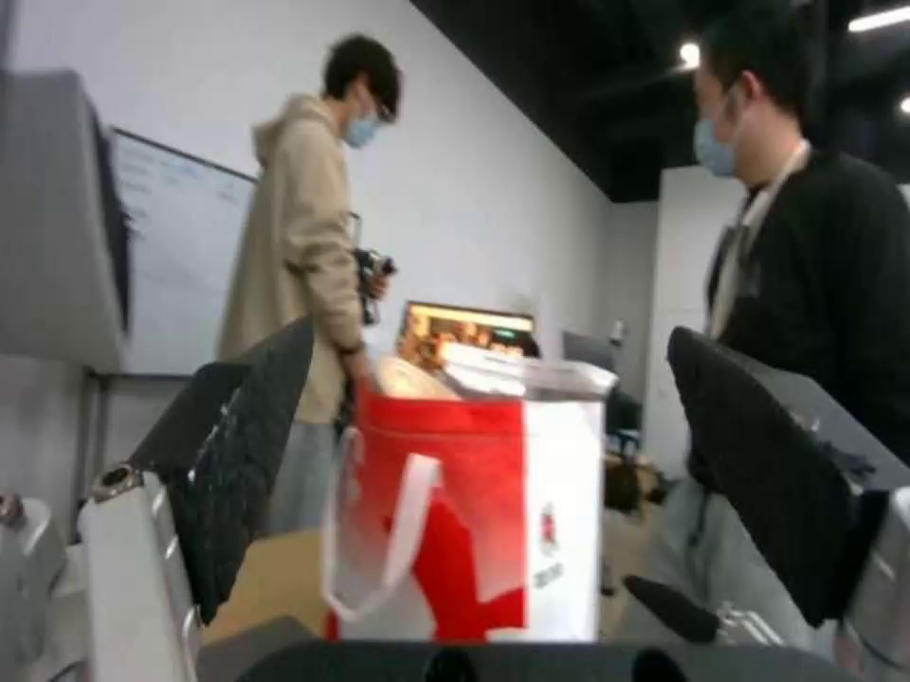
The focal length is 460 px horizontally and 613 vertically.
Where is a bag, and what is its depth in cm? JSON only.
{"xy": [463, 524], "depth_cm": 44.9}
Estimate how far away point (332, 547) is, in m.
0.483
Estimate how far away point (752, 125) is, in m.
1.049
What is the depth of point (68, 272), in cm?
146.6
